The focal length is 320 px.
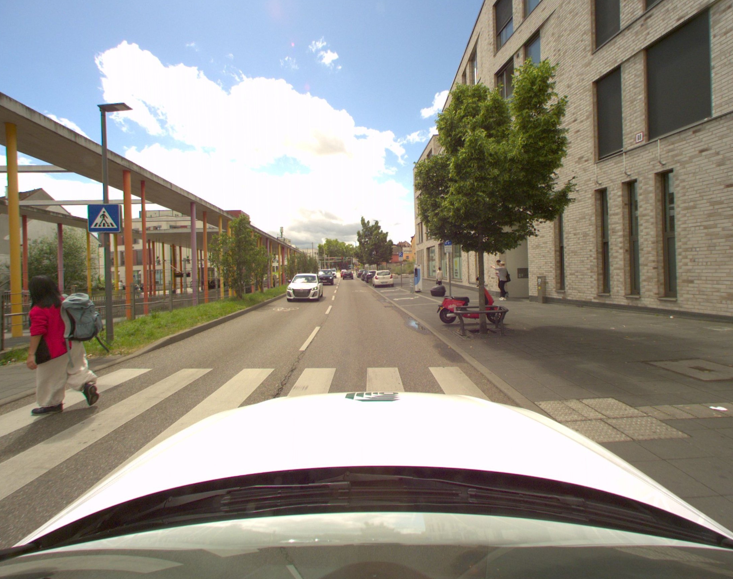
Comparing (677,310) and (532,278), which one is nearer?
(677,310)

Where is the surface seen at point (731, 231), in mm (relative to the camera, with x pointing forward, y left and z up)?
(6924, -7869, 1240)

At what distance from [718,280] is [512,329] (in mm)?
4577

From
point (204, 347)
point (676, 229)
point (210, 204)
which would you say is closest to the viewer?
point (204, 347)

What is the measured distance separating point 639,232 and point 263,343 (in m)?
10.2

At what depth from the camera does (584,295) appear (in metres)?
10.8

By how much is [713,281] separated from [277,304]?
14675 mm

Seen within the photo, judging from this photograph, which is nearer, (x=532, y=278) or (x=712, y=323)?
(x=712, y=323)

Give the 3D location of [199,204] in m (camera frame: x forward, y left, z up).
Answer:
(19.99, 10.47, 5.26)

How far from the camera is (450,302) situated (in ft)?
29.8

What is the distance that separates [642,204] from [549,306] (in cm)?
413

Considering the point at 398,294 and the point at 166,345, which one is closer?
the point at 166,345

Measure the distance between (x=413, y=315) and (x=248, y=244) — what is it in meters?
8.54

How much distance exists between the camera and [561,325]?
26.2 feet

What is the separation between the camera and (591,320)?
27.4ft

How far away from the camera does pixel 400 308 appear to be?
13375mm

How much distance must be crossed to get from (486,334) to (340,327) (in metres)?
3.82

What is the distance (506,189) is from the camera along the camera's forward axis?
744cm

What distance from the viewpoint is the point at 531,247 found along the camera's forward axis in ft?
43.0

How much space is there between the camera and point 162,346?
6870mm

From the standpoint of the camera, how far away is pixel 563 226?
1140cm

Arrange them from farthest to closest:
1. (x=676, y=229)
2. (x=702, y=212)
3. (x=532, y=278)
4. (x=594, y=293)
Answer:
(x=532, y=278) > (x=594, y=293) > (x=676, y=229) > (x=702, y=212)

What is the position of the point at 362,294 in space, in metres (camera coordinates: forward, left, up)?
(21.41, 0.27, -0.31)
